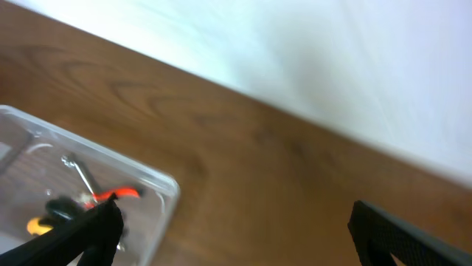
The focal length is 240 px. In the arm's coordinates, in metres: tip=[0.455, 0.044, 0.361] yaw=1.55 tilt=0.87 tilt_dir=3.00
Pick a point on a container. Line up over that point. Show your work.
Container: at (150, 177)
Spot straight below the gripper: (204, 237)
Gap right in the picture ≈ -0.108 m
Gap up in the picture ≈ 0.103 m
Picture right, in the arm's axes = (cos(yaw), sin(yaw)) = (cos(1.55), sin(1.55)) = (0.021, 1.000)
Picture up, in the arm's axes = (-sin(yaw), cos(yaw)) = (-1.000, 0.021)
Move = gap right * picture right + gap up * picture up = -0.108 * (0.021, 1.000) + 0.103 * (-1.000, 0.021) = (-0.105, -0.106) m
Target = tip + move = (0.455, 0.044) + (-0.105, -0.106) = (0.350, -0.062) m
Length of the move = sqrt((-0.105)^2 + (-0.106)^2) = 0.149 m
Lined up to begin with (within 0.02 m)? 0.149 >= 0.02, so no
